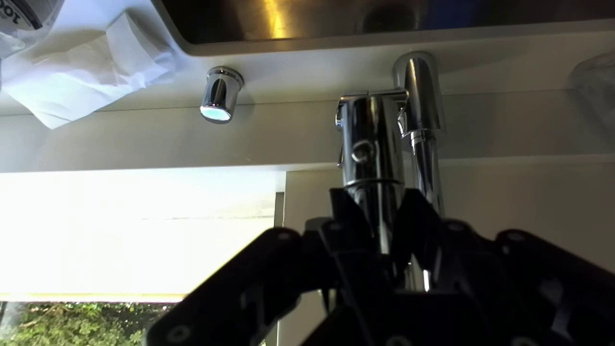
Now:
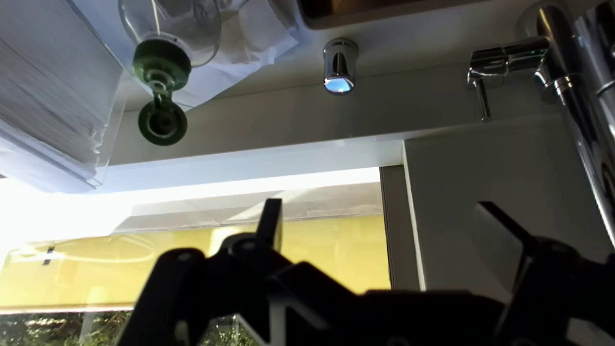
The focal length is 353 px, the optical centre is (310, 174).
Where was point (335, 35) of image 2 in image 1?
[217, 63]
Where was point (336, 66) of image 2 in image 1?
[214, 95]
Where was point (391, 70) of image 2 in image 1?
[282, 100]
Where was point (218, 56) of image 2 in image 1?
[84, 75]
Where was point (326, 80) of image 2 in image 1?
[203, 108]
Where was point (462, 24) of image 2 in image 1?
[340, 66]
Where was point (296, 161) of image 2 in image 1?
[183, 182]
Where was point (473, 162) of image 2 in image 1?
hidden
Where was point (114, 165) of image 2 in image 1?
out of view
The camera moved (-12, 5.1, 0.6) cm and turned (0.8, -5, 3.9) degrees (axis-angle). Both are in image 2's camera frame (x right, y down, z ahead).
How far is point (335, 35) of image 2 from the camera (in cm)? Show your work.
Same point in image 1: (217, 63)
Lens distortion: small
With the camera's turn undone = (217, 63) rotated by (-0.8, 5, -3.9) degrees = (243, 76)
Shift in x = 243 - 335 = -92 px
Pixels from centre = 243 - 310 = -67 px
Depth = (focal length * move right - pixels from centre * move ahead) / shift = (353 * (-12) - (-67) * 0.6) / (-92) = (-4236 - (-40.2)) / (-92) = -4195.8 / (-92) = 45.6 cm
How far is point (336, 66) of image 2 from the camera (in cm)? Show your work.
Same point in image 1: (214, 95)
Lens distortion: small
With the camera's turn undone = (214, 95) rotated by (-0.8, 5, -3.9) degrees = (242, 107)
Shift in x = 242 - 336 = -94 px
Pixels from centre = 242 - 310 = -68 px
Depth = (focal length * move right - pixels from centre * move ahead) / shift = (353 * (-12) - (-68) * 0.6) / (-94) = (-4236 - (-40.8)) / (-94) = -4195.2 / (-94) = 44.6 cm
